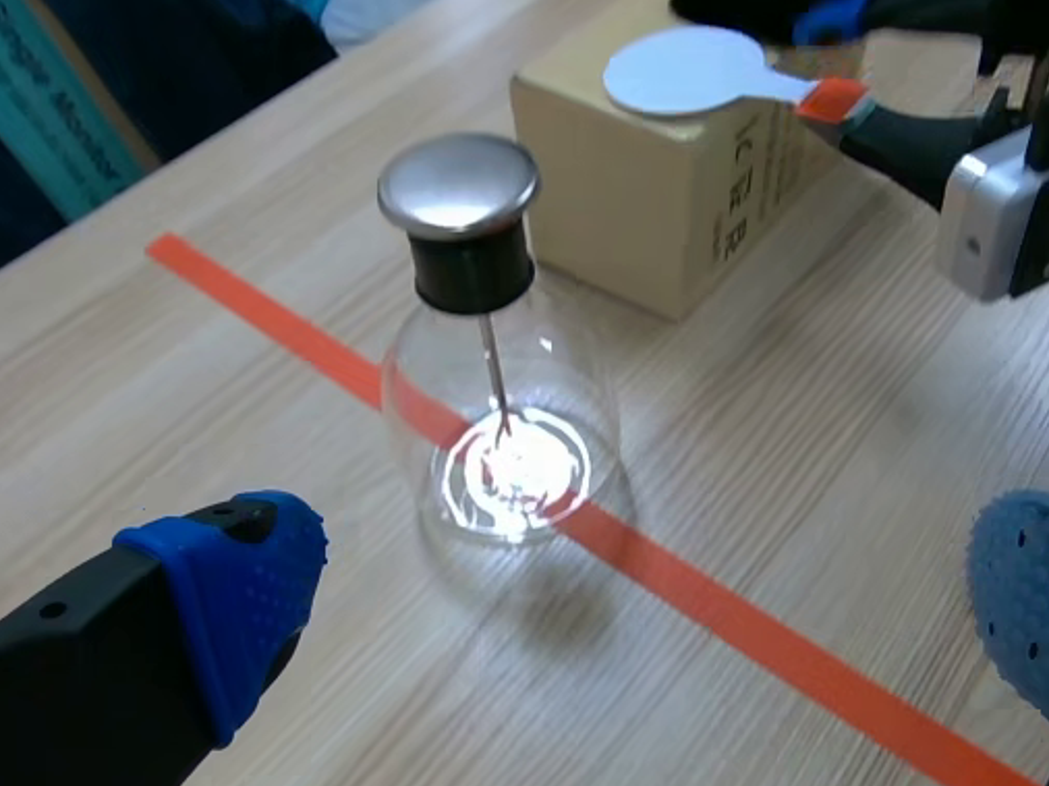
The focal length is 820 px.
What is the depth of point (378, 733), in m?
0.308
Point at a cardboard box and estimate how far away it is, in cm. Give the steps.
Pixel: (651, 208)
Edge pixels: (550, 53), (736, 262)
Size in pixels = sqrt((736 - 550)^2 + (262 - 53)^2) = 280 px
True size: about 13.6 cm
Distance = focal length * true size / size in pixels = 820 * 13.6 / 280 = 39.8 cm
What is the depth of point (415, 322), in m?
0.290
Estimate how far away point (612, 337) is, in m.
0.412
